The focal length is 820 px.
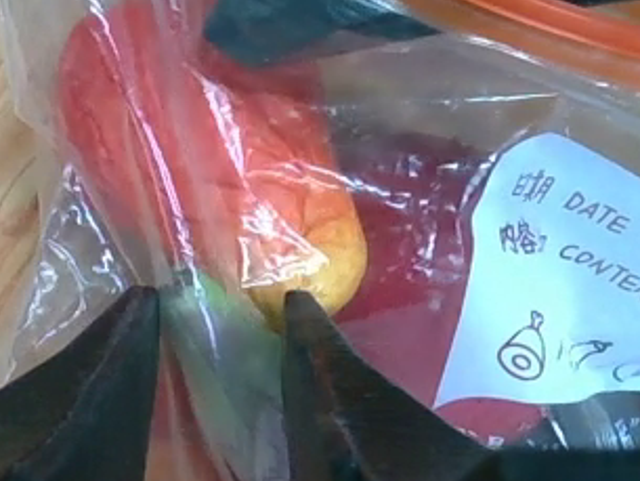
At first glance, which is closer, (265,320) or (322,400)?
(322,400)

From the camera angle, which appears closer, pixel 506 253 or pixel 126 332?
pixel 126 332

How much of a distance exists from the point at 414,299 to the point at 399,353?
11mm

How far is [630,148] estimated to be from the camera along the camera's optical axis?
162 millimetres

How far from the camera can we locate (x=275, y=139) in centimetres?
14.9

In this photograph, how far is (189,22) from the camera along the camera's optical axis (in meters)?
0.146

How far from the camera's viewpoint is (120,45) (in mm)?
146

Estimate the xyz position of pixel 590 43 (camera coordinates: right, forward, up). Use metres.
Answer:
(0.044, 0.134, 0.032)

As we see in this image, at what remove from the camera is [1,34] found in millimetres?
179

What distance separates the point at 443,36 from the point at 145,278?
71 mm

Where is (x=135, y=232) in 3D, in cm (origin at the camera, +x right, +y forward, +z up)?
(-3.5, 15.2, 0.2)

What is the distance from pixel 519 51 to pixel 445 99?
1.7cm

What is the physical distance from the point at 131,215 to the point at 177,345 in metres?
0.027

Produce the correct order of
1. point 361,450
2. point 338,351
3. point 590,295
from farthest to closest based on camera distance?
point 590,295 → point 338,351 → point 361,450

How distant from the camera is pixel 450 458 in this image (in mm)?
77

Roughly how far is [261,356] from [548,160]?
6.5 cm

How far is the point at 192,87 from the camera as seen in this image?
0.146 meters

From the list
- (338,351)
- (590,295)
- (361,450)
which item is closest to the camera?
(361,450)

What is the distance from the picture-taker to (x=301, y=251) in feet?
0.485

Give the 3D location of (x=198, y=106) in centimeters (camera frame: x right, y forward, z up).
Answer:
(-2.2, 14.7, 2.4)

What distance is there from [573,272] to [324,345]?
0.236ft

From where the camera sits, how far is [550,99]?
150 mm

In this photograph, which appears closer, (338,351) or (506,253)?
(338,351)
